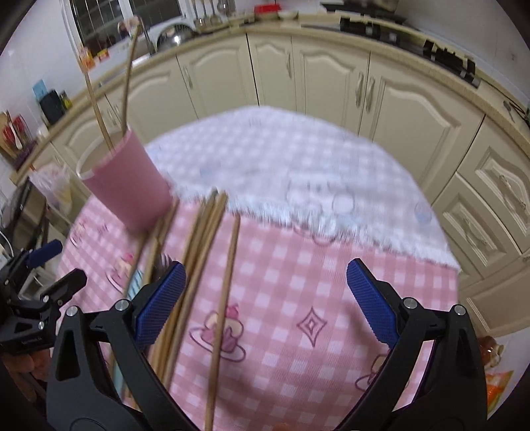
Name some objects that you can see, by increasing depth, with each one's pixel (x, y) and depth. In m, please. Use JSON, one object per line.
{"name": "pink checkered tablecloth", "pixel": [299, 350], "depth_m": 0.135}
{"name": "pink cup", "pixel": [125, 179], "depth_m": 0.167}

